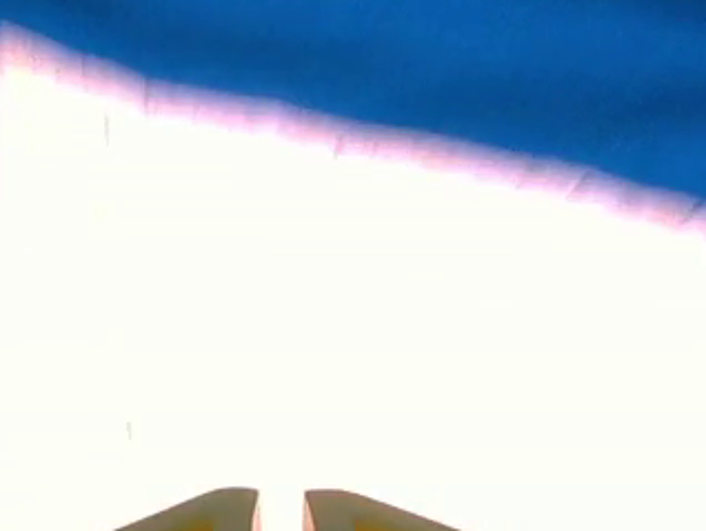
Between the surface at (9, 29) and the surface at (422, 83), the one lying at greater depth is the surface at (9, 29).
From the look of it, the surface at (454, 449) is 19.5 cm from the camera.
The camera sees the surface at (18, 252) at a depth of 22.5 cm.
The surface at (103, 441) is at a depth of 23.7 cm.
In camera coordinates, the surface at (87, 43) has a depth of 19.0 cm.
The surface at (438, 143) sits 17.1 cm from the camera.
